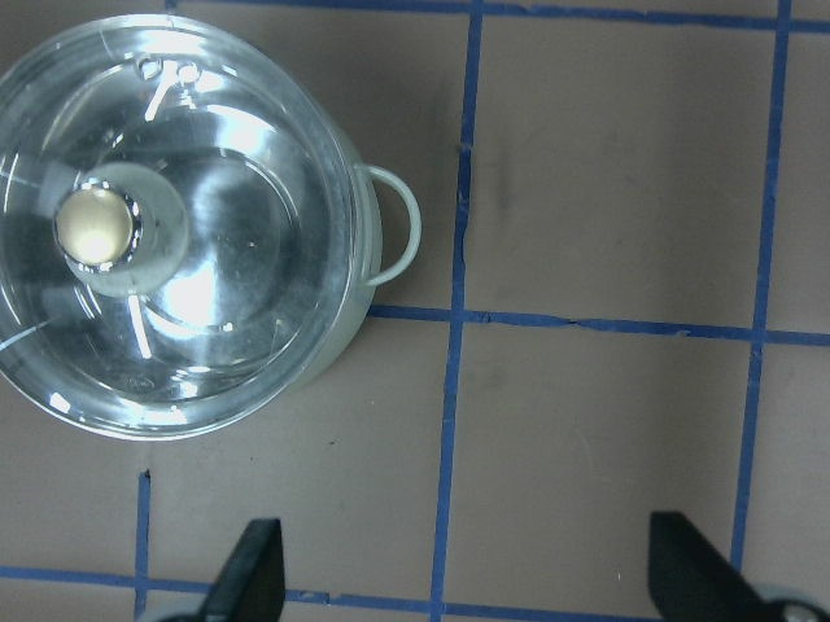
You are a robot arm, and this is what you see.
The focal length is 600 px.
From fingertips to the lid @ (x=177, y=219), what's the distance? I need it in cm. 23.3
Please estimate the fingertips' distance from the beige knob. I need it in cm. 23.4
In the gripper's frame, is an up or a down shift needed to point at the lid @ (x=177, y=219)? up
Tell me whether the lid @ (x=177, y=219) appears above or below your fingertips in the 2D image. above
